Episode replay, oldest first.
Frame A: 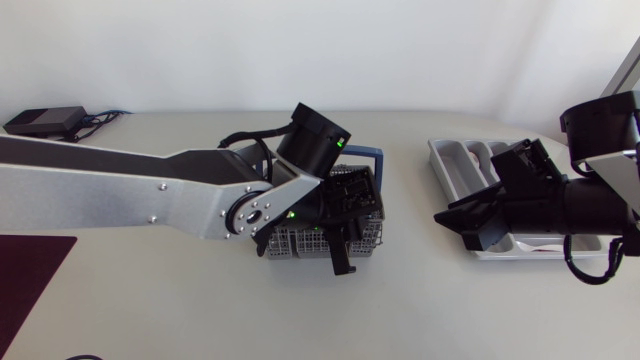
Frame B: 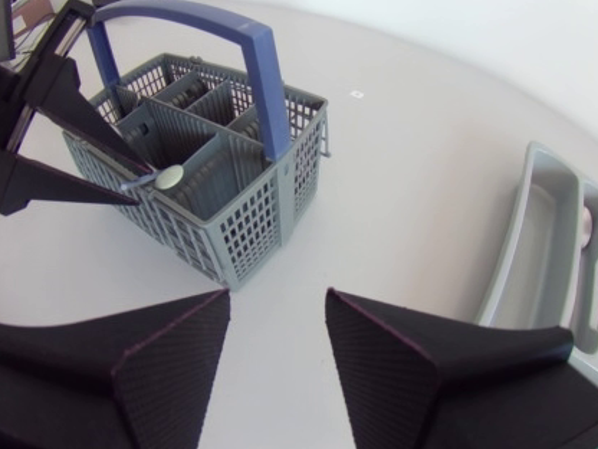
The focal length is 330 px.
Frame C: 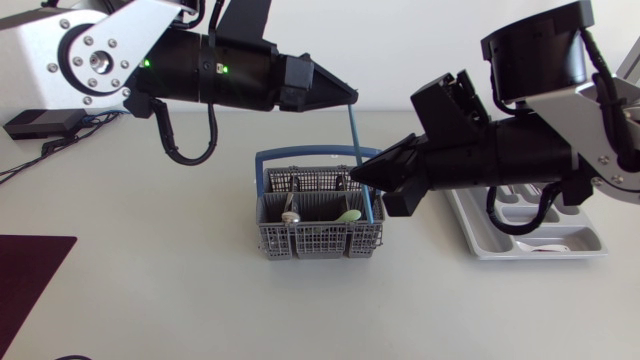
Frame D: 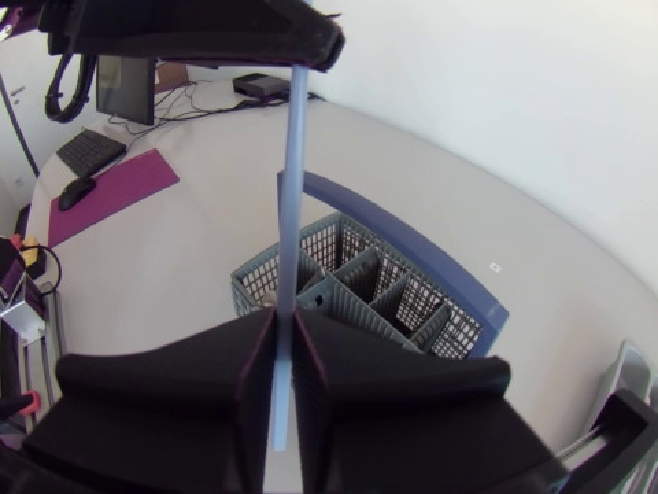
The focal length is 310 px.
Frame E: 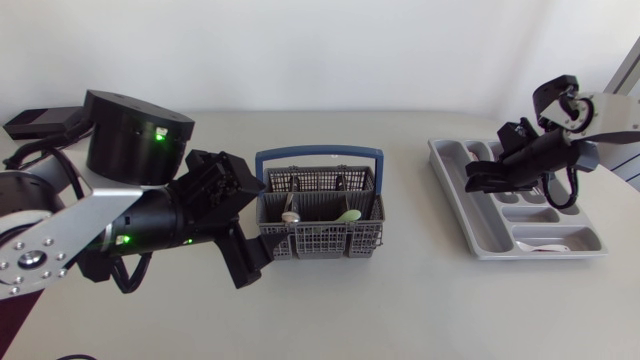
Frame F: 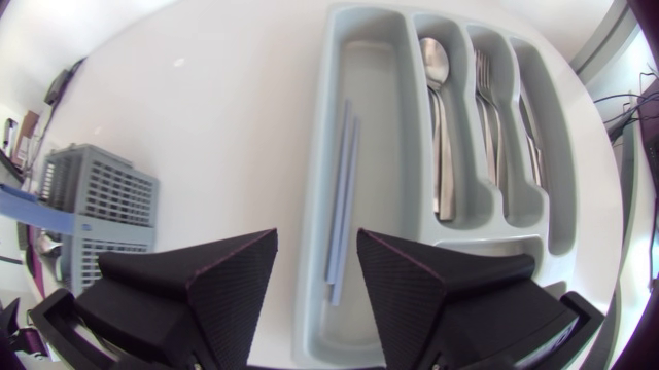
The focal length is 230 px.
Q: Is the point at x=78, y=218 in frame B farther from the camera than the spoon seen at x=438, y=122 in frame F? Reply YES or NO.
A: YES.
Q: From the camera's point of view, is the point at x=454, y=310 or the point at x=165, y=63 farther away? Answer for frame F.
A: point at x=165, y=63
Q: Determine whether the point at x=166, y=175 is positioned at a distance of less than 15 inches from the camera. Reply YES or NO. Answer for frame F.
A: YES.
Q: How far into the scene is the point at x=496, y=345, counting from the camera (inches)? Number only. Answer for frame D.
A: 14.2
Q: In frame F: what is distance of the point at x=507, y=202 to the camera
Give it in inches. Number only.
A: 7.2
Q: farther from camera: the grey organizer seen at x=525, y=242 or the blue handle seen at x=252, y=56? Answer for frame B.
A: grey organizer
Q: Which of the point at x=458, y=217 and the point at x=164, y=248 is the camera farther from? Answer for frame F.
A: point at x=164, y=248
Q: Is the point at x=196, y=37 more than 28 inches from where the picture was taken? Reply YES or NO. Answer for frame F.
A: NO.
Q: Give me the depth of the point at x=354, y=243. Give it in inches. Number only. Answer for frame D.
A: 14.2
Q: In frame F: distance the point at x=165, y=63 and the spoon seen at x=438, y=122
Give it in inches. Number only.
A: 17.0
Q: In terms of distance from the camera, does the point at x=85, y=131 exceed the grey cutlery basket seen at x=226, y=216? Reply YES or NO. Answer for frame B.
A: NO.
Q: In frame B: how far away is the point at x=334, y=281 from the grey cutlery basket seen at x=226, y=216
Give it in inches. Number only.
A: 5.4
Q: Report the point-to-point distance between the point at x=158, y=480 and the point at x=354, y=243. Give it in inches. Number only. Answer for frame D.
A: 13.3
